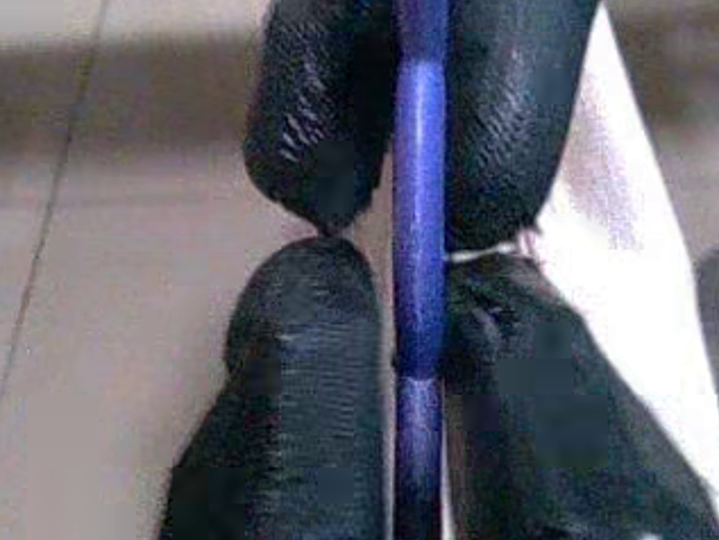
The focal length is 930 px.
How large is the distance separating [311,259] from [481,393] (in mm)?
19

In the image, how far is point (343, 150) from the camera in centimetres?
9.4

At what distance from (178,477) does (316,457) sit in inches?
0.52

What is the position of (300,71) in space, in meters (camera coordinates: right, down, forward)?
(-0.006, -0.020, 0.092)

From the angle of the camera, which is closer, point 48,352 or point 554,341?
point 554,341

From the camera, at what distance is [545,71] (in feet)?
0.28

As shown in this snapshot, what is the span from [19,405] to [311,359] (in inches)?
37.93

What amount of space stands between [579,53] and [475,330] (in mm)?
30

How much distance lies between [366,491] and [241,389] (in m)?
0.01

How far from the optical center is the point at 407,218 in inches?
3.18

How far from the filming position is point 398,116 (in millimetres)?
82

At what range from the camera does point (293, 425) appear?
66mm

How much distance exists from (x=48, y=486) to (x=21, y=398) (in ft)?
0.34

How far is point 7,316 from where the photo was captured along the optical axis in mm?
1015

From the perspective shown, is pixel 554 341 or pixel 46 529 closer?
pixel 554 341

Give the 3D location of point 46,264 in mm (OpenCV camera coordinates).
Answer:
(-363, -7, 1054)

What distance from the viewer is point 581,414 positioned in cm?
6.9

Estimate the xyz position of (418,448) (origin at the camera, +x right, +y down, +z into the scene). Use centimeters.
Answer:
(0.5, 1.6, 8.5)

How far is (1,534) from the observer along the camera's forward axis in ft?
2.92

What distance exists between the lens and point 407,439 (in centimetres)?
8.5
